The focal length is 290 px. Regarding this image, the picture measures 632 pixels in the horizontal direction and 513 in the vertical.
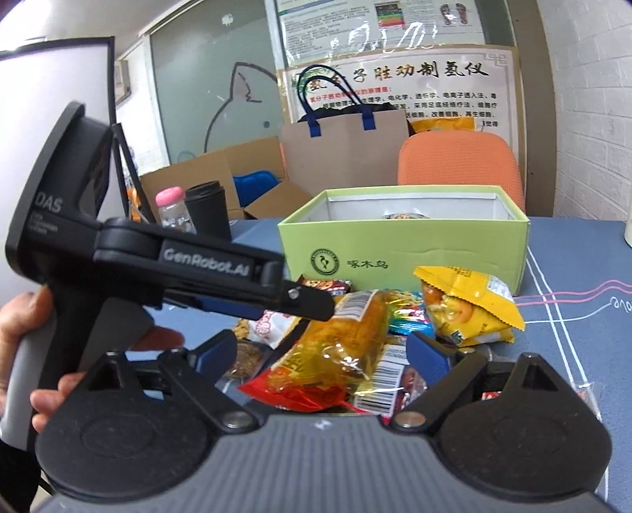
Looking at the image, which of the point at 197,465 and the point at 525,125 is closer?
the point at 197,465

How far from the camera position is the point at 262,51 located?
104.8 cm

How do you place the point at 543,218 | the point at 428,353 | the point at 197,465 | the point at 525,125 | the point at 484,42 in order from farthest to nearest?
the point at 525,125 → the point at 484,42 → the point at 543,218 → the point at 428,353 → the point at 197,465

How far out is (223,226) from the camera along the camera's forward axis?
0.562m

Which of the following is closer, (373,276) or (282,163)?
(373,276)

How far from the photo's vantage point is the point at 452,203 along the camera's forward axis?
16.08 inches

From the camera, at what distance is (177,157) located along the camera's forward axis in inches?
58.86

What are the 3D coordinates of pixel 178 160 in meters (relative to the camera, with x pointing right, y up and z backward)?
(-0.869, 0.606, -1.501)

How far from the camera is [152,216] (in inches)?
30.05

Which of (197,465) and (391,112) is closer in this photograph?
(197,465)

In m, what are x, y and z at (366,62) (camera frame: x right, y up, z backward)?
(0.154, 0.774, -0.939)

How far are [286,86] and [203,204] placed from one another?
85.0 cm

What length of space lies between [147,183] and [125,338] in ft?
2.592

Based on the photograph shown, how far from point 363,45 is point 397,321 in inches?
43.67

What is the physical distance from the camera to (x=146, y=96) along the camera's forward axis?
135.2 cm

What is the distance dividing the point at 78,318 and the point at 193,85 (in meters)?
1.599

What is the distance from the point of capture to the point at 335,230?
323 mm

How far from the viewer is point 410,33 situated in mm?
817

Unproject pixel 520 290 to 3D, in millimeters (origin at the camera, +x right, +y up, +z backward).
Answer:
(226, -32, -291)

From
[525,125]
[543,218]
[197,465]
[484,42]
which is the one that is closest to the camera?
[197,465]

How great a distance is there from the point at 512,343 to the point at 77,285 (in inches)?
12.90

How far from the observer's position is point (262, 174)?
95.8 centimetres

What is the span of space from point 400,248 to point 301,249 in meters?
0.117
